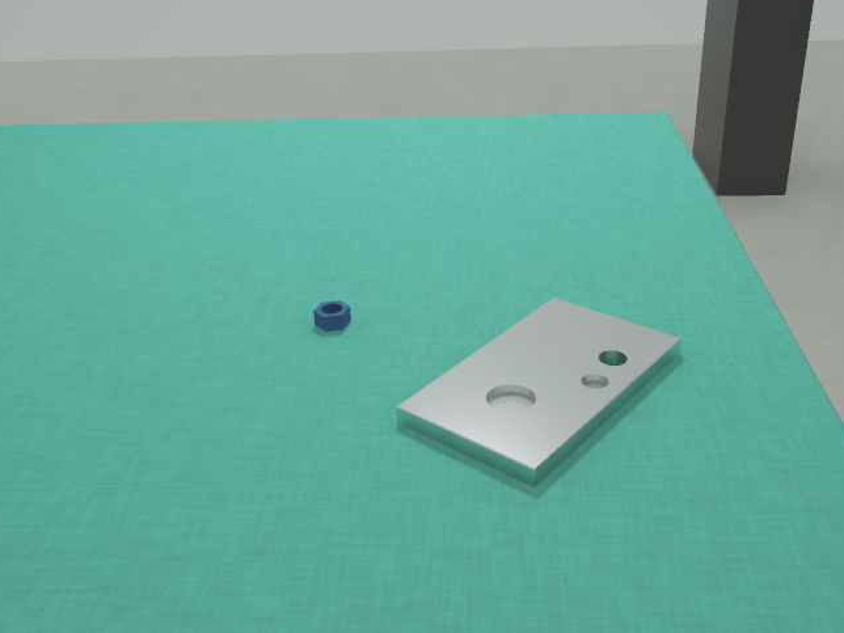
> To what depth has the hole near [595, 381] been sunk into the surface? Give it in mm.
3
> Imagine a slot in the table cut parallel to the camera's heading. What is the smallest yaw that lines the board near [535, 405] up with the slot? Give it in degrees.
41
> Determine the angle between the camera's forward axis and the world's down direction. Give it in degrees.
61
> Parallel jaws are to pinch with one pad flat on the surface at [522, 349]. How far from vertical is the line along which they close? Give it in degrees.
0
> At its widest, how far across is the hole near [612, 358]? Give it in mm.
13
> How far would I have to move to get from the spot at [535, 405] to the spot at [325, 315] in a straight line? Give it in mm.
126
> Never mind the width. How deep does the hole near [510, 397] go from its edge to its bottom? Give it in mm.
4
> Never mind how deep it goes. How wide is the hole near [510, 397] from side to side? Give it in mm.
21
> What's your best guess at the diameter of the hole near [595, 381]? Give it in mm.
11
